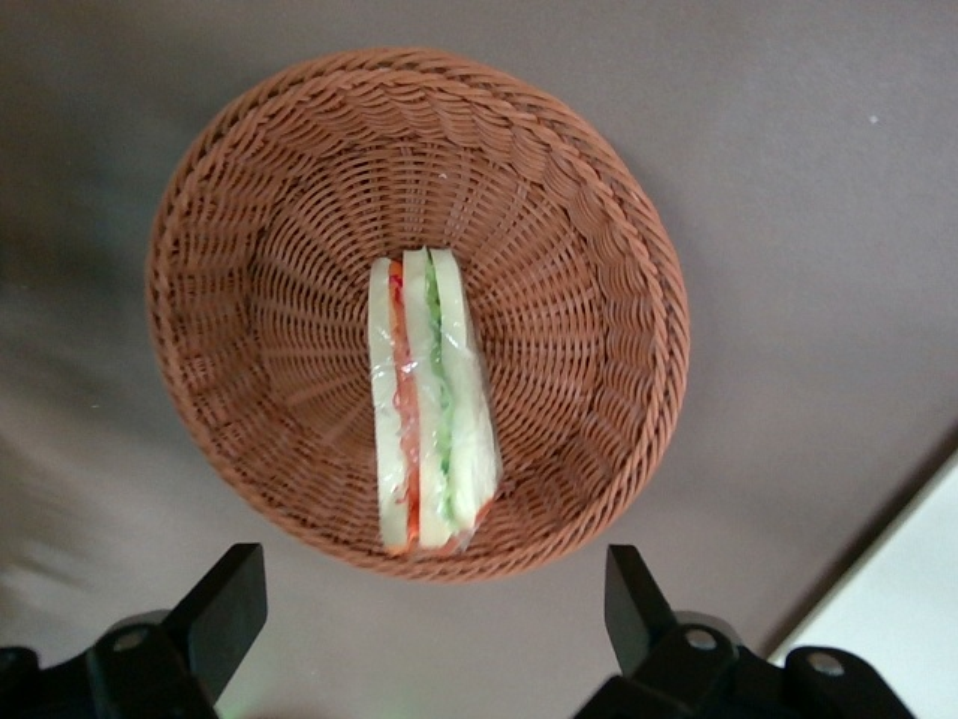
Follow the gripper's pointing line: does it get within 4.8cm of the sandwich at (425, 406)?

yep

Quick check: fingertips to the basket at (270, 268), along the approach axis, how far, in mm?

199mm

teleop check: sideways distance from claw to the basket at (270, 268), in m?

0.114m left

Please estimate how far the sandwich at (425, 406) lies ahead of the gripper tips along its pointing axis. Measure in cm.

11.4cm

